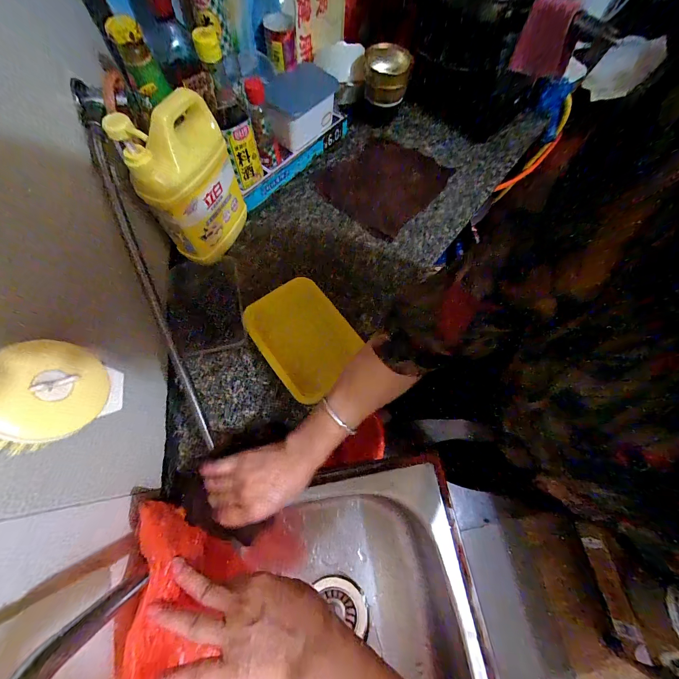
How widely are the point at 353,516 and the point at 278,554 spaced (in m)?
0.14

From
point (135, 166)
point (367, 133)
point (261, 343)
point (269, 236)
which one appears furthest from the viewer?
point (367, 133)

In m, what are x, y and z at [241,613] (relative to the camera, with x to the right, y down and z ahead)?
(-0.088, 0.246, 0.264)

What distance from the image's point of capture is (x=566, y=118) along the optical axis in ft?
2.36

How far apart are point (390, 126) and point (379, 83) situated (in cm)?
8.3

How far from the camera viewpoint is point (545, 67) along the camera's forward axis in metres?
0.59

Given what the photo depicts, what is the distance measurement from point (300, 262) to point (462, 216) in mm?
362

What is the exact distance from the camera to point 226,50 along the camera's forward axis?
1.599ft

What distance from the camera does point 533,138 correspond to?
0.73 m

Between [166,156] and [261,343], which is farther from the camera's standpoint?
[261,343]

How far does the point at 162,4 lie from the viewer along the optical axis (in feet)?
1.32

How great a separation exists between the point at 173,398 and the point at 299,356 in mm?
203

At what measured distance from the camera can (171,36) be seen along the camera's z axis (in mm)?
437

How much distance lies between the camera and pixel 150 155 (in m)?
0.36

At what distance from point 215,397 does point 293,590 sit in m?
0.28

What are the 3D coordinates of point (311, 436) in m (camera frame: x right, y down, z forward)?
(-0.033, 0.116, 0.353)

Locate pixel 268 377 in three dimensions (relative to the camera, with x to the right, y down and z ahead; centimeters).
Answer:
(-11.5, 6.1, 47.9)

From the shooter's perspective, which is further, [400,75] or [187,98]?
[400,75]

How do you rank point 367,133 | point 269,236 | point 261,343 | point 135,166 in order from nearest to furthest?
point 135,166 < point 261,343 < point 269,236 < point 367,133

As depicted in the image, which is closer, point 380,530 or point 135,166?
point 135,166

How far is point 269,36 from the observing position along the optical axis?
558 millimetres

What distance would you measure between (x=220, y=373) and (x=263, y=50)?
2.083 feet

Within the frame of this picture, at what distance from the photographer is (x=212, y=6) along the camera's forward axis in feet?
1.43
